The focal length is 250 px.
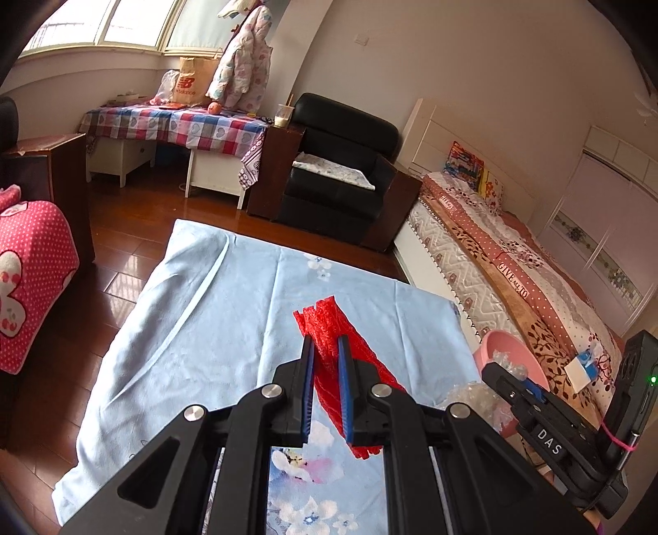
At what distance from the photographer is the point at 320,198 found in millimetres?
1335

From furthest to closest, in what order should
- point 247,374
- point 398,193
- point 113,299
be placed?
point 398,193 > point 113,299 > point 247,374

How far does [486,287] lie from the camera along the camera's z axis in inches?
32.84

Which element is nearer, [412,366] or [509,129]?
[412,366]

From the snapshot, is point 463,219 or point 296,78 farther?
point 296,78

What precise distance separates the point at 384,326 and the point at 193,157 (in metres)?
1.43

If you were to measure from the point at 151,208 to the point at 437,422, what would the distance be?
1583 millimetres

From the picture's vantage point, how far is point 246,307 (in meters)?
0.31

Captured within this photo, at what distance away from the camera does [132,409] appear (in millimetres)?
158

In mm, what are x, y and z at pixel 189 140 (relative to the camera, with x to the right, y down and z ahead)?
(-757, -766, 1089)

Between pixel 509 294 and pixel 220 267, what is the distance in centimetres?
89.6

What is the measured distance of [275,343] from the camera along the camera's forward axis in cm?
29.2

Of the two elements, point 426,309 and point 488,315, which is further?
point 488,315

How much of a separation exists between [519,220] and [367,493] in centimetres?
264.1

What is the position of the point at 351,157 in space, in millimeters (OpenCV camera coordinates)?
(170, -858, 1626)

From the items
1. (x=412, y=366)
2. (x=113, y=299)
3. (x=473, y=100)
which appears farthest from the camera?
(x=473, y=100)

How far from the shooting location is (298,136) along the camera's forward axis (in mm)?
1138

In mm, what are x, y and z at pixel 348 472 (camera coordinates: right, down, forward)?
(21, 190, 197)

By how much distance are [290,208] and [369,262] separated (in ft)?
1.84

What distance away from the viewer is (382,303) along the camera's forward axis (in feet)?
1.38

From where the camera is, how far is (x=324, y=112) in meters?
1.50

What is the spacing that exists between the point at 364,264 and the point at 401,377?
1179 mm

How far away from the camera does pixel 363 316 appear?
381 millimetres
